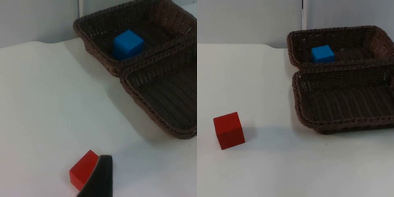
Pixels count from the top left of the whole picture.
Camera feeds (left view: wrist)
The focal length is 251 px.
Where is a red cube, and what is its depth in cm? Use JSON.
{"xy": [81, 171], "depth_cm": 39.2}
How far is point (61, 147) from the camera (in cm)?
47.5
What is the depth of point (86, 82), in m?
0.585
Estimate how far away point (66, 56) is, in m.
0.638
